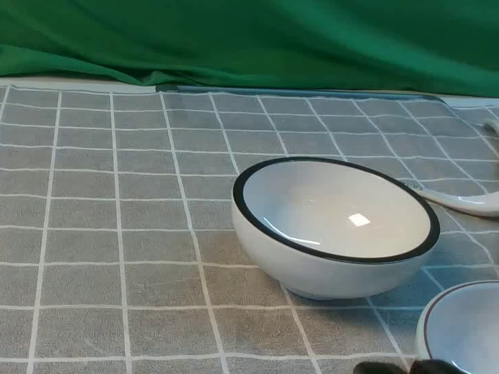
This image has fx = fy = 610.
Jaw opening for the bowl at [338, 228], in centimeters? About 10.8 cm
What's the distance from my viewpoint to the bowl at [338, 228], in centimeters? About 37.0 cm
